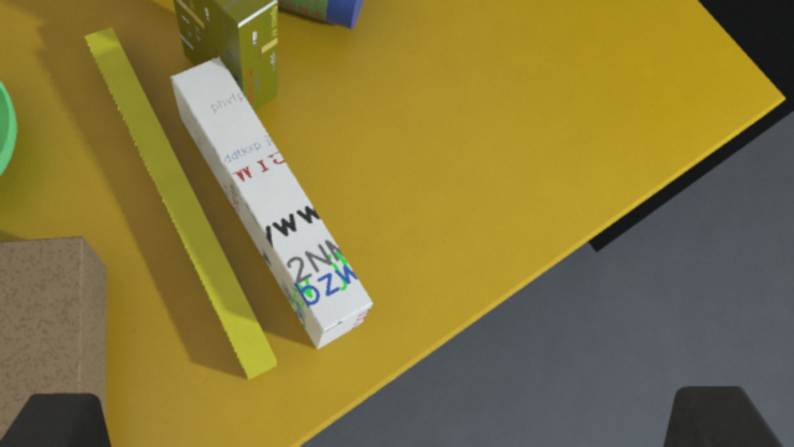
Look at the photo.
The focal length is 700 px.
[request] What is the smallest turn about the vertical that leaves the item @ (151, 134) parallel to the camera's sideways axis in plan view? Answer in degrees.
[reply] 61
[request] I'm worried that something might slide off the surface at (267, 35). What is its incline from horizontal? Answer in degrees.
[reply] 90
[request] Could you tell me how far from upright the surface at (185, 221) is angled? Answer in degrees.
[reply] 90
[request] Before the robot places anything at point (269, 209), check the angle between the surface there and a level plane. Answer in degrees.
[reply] 0
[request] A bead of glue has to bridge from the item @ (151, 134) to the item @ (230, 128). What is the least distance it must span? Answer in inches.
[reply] 0.5
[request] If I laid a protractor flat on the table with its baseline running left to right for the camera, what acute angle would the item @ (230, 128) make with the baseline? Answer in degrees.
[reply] 57
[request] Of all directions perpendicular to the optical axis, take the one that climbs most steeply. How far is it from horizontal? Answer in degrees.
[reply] 23
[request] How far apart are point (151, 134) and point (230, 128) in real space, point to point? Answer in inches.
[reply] 2.0
